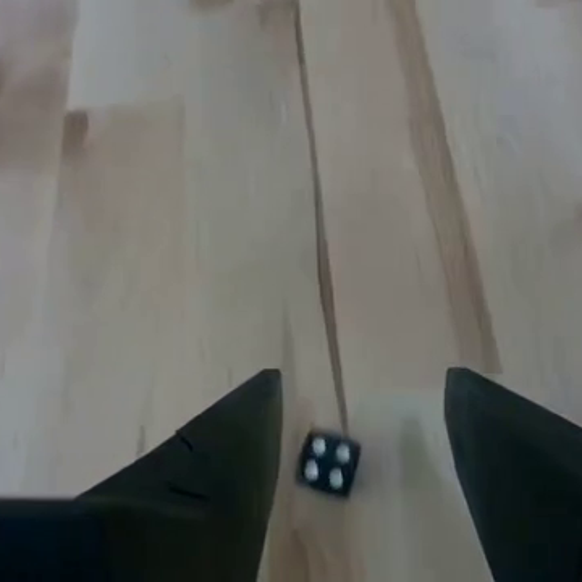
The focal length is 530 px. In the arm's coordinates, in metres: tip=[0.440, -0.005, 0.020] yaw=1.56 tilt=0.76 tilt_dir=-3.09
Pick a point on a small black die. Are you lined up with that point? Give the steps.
Small black die: at (332, 453)
Where the gripper would land if lowered vertically: (365, 416)
Error right in the picture ≈ -0.009 m
Error up in the picture ≈ -0.009 m
Picture right, in the arm's axes = (cos(yaw), sin(yaw)) = (cos(1.56), sin(1.56)) = (0.011, 1.000)
Picture up, in the arm's axes = (-sin(yaw), cos(yaw)) = (-1.000, 0.011)
Move = error right * picture right + error up * picture up = -0.009 * (0.011, 1.000) + (-0.009) * (-1.000, 0.011) = (0.009, -0.009) m
New position = tip + move = (0.440, -0.005) + (0.009, -0.009) = (0.449, -0.014) m
Length of the move = sqrt(0.009^2 + (-0.009)^2) = 0.013 m
Lined up (within 0.02 m)? 0.013 < 0.02, so yes
